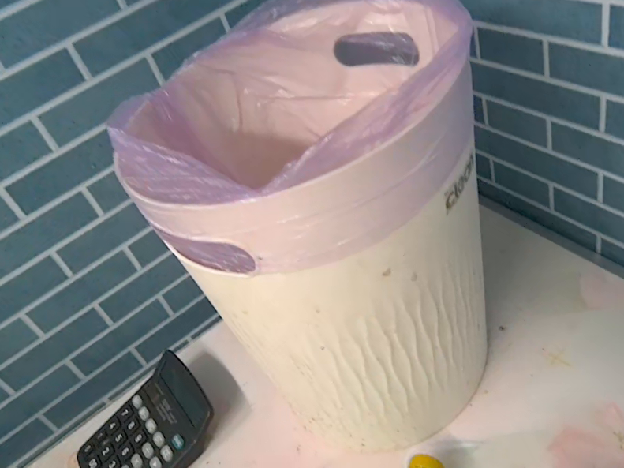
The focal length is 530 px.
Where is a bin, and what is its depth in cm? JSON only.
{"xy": [361, 249], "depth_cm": 33.0}
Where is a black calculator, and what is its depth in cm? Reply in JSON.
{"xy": [151, 439], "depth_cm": 55.7}
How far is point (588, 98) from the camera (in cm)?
50.8
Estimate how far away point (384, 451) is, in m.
0.501
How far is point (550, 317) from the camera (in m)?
0.551
